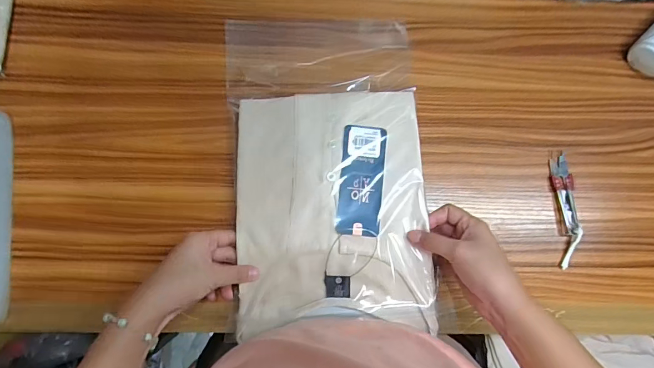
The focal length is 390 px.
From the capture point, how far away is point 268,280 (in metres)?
0.417

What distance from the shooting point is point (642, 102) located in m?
0.497

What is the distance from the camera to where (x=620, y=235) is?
1.556ft

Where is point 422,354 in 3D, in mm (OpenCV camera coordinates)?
(78, 139, 318)

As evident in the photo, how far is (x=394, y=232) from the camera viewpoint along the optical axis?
41.0cm

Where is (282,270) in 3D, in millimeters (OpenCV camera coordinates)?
(-47, 93, 417)

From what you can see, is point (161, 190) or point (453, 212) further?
point (161, 190)

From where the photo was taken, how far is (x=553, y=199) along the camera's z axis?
476 millimetres

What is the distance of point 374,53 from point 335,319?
32.5 cm

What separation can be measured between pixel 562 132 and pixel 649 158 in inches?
4.62

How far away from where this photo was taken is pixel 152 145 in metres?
0.467

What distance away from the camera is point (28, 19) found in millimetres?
471

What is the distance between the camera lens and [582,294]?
45.9cm

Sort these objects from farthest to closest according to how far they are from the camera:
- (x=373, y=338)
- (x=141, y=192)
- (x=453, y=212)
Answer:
(x=141, y=192)
(x=453, y=212)
(x=373, y=338)

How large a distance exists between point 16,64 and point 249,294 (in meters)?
0.384

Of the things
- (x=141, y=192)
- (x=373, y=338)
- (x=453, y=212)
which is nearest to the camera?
(x=373, y=338)

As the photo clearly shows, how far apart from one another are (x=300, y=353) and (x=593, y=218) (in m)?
0.392

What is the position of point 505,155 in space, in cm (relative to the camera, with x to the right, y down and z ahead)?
(22.2, -3.6, 48.4)

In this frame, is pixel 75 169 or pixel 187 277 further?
pixel 75 169

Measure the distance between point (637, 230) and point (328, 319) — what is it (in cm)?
39.4

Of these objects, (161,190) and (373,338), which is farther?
(161,190)

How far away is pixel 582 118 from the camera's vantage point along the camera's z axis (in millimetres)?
495

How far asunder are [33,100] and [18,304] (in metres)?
0.229
